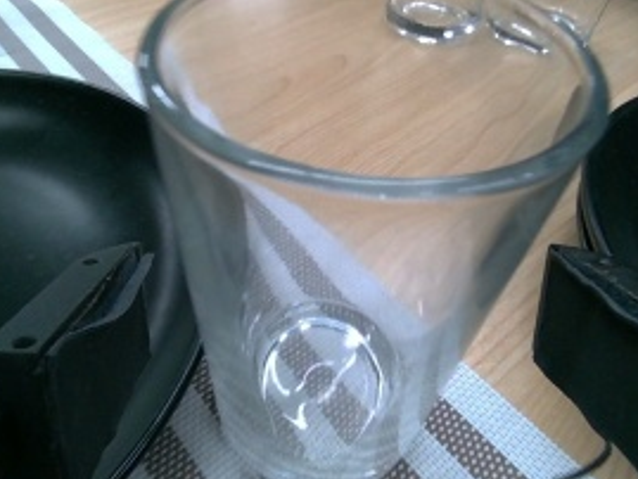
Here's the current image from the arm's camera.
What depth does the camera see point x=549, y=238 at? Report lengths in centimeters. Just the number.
20.5

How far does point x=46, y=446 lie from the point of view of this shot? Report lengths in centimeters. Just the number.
6.3

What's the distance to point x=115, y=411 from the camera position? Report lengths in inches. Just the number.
3.0

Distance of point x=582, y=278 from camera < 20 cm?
yes

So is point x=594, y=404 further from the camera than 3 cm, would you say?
yes

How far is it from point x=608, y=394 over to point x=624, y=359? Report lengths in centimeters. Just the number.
0.7

